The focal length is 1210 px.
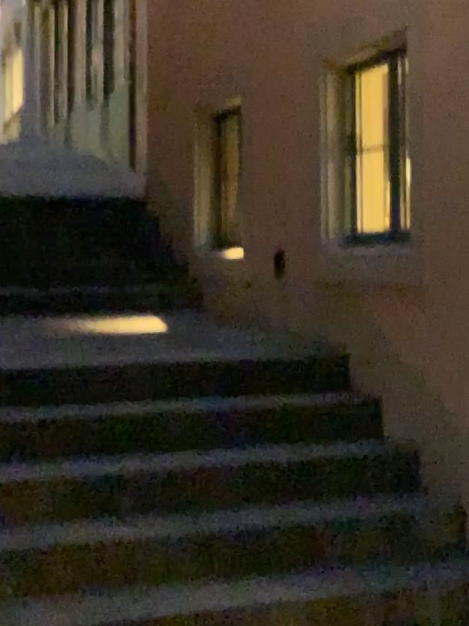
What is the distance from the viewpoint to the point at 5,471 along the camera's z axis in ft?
15.1

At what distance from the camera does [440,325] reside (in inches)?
188

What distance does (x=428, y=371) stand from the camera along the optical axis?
4886 millimetres

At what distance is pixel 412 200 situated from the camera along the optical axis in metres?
4.96

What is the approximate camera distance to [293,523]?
4.53 metres

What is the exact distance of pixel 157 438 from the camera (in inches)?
196
